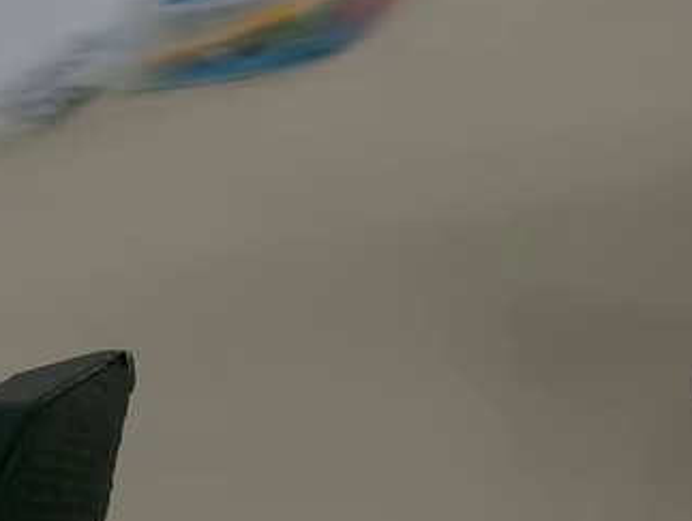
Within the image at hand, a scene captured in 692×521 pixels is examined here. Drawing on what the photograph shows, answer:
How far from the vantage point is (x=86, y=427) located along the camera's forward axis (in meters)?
0.086

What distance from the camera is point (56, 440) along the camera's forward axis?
0.077 meters

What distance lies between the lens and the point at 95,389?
0.090m

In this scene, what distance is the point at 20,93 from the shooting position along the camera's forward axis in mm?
655

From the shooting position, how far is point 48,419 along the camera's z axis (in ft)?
0.247

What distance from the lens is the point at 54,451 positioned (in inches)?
3.01

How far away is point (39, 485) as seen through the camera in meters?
0.073
